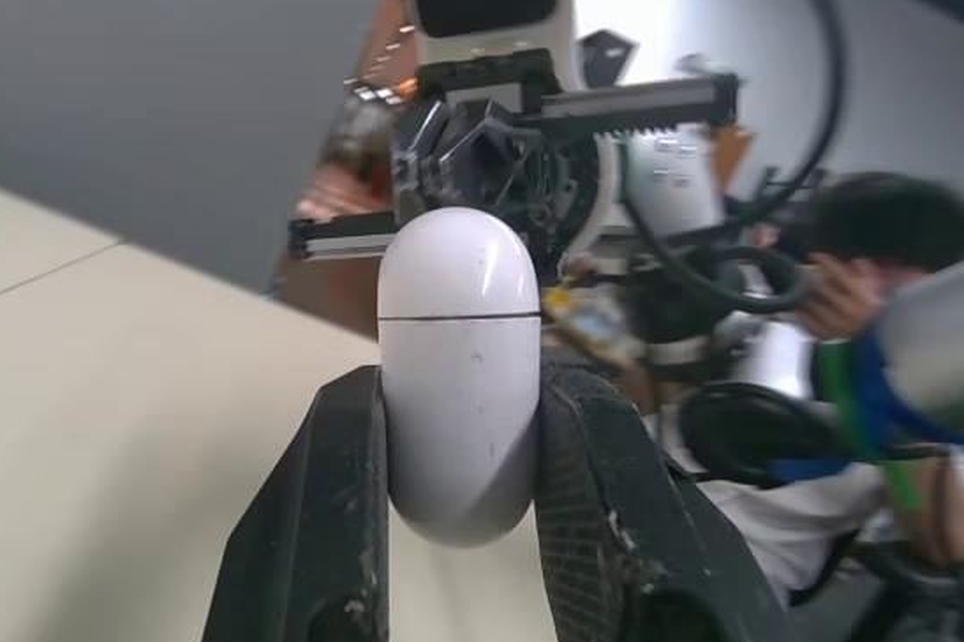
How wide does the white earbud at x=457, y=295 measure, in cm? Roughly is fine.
It's about 2 cm across.
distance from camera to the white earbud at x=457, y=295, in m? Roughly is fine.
The depth is 0.08 m.
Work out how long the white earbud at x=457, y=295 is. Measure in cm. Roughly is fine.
Approximately 4 cm.
